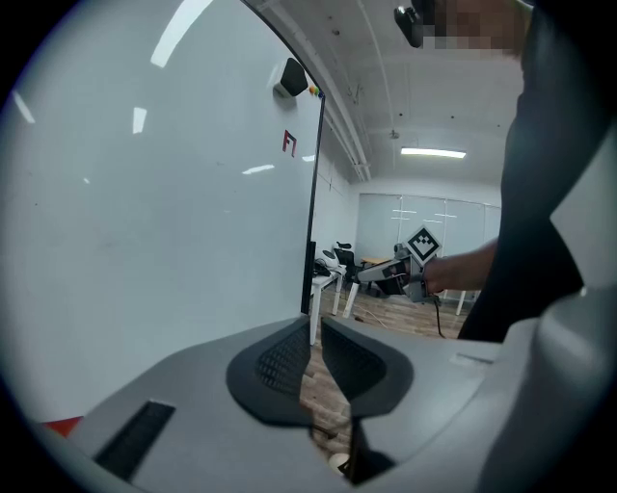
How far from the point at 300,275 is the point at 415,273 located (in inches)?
12.47

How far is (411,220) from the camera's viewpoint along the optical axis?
315.5cm

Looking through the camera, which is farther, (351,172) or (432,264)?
(351,172)

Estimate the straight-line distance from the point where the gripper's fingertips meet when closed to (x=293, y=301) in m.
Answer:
0.351

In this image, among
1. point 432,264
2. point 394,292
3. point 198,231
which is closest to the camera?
point 198,231

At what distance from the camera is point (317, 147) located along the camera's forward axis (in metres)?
0.439

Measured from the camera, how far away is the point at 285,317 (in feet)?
1.324

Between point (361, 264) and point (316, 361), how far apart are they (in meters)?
2.655

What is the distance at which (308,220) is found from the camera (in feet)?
1.498

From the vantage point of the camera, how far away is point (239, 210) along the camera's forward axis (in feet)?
0.781

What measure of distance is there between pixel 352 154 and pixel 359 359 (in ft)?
10.121

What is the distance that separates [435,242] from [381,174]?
3.989 metres

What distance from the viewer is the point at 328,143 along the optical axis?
2.494m

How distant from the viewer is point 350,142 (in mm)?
2133

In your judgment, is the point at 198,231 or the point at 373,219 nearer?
the point at 198,231

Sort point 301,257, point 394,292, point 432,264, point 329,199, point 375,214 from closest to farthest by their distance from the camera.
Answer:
point 432,264, point 394,292, point 301,257, point 329,199, point 375,214

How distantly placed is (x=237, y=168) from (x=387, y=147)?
3.933m

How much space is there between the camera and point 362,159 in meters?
2.591

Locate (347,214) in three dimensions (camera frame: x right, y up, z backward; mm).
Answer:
(988, 850, -3782)

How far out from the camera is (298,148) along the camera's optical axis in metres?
0.353

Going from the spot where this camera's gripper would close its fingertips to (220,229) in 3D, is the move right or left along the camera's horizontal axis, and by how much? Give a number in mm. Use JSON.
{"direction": "left", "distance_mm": 153}

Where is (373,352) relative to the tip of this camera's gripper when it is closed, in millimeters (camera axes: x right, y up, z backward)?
(23, 1, 51)

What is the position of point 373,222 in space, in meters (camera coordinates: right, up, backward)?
(1.644, 0.602, -3.602)

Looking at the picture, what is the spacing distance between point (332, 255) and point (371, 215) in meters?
2.409

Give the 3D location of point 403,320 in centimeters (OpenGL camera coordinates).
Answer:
(150.7, -121.2, -197.9)

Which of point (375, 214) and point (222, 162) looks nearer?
point (222, 162)

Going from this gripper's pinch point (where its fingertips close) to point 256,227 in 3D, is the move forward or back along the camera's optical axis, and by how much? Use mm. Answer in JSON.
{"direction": "forward", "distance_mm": 168}
